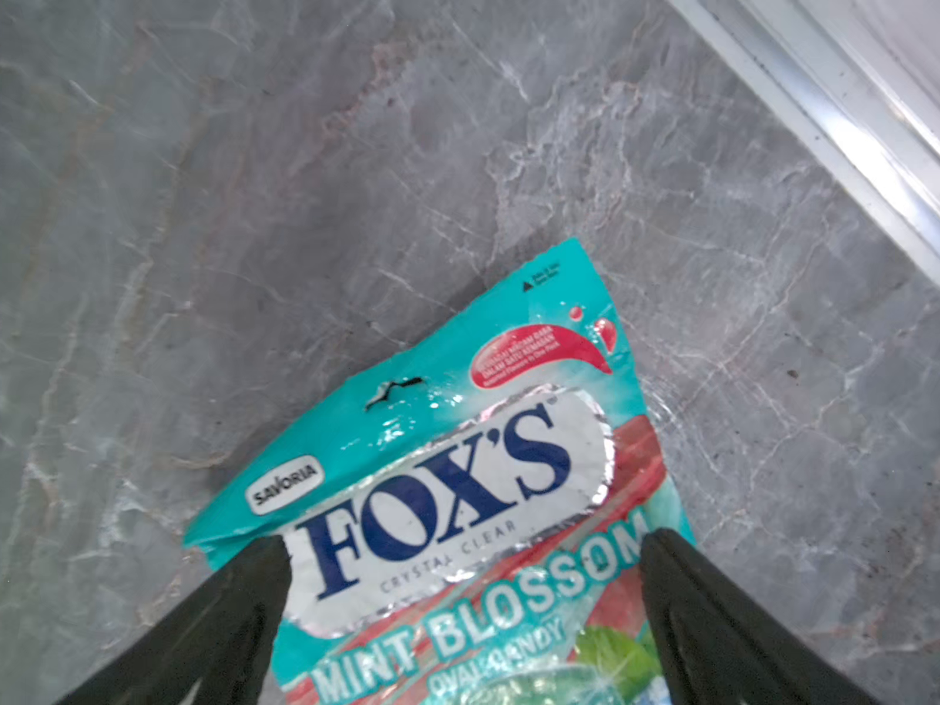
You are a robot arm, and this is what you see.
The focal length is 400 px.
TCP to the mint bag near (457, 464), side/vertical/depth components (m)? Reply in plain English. For the jaws to reach the mint bag near (457, 464), they need to travel 0.002 meters to the left, 0.015 meters up and 0.017 meters forward.
